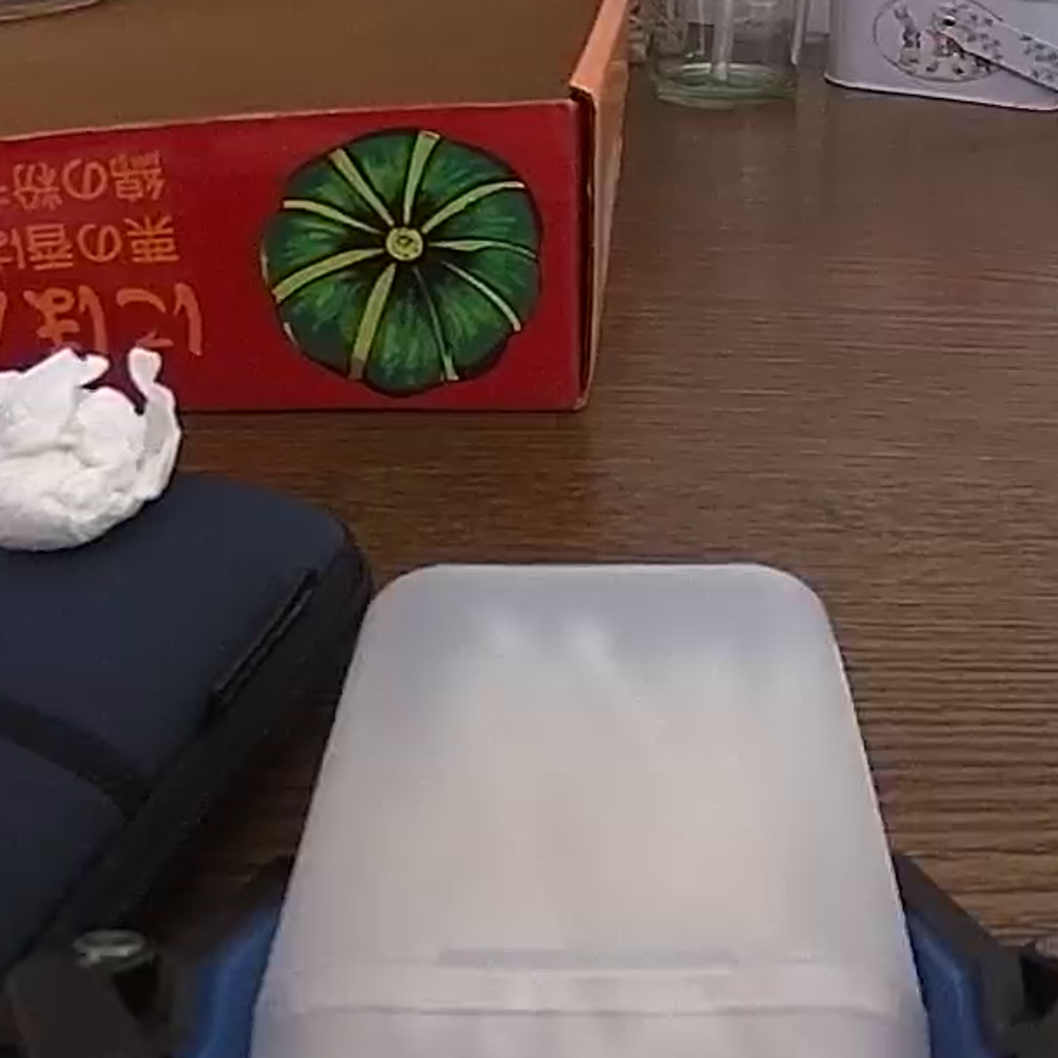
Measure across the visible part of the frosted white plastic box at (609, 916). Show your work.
Actual span ≈ 5.4 cm
Opposite edges: (282, 915), (904, 917)
Span in the image = √((904 − 282)² + (917 − 915)²) = 622 px
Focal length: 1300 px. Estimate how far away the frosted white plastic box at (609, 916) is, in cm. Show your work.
Distance = focal length × actual span ÷ span in the image = 1300 × 5.4 ÷ 622 = 11.3 cm
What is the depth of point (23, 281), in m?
0.266
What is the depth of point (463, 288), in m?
0.266
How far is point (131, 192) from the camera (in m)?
0.252
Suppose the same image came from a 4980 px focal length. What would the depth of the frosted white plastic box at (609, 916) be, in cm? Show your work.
Distance = focal length × actual span ÷ span in the image = 4980 × 5.4 ÷ 622 = 43.2 cm
